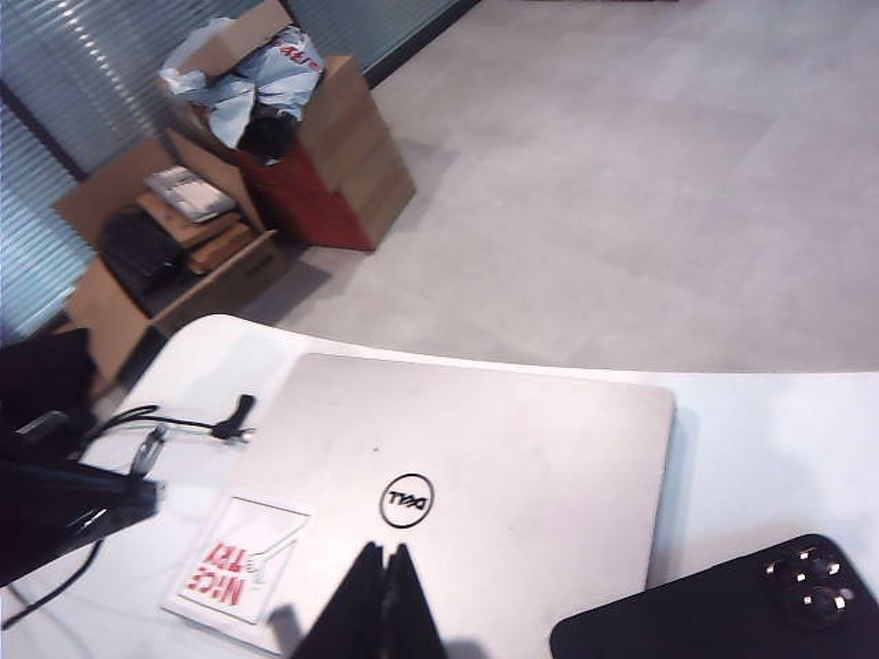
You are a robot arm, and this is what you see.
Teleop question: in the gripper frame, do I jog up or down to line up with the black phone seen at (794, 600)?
Move the gripper down.
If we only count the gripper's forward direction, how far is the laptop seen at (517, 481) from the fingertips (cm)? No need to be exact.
Roughly 24 cm.
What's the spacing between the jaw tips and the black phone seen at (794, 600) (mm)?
I estimate 307 mm.
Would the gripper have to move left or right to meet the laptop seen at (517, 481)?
Right, that's it.
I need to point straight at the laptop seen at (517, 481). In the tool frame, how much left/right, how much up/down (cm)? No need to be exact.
The gripper should go 5 cm to the right and 22 cm down.
